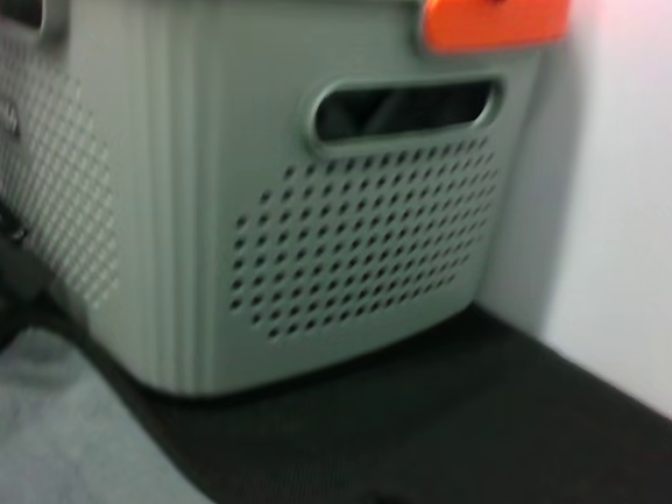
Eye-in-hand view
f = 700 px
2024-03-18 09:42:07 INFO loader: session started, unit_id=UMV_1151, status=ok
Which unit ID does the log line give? The log line gives the unit ID UMV_1151.
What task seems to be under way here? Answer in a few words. Unclear, perhaps handling a storage bin
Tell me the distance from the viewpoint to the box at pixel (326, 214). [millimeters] 309
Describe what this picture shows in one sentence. A grey-green plastic bin with rows of small holes and an oval handle opening sits on a dark surface next to a white wall, with some grey fabric in the lower left corner.
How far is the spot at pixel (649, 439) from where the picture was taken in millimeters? 343
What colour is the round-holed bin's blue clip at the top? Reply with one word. Orange
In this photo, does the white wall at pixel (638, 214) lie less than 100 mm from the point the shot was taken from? No.
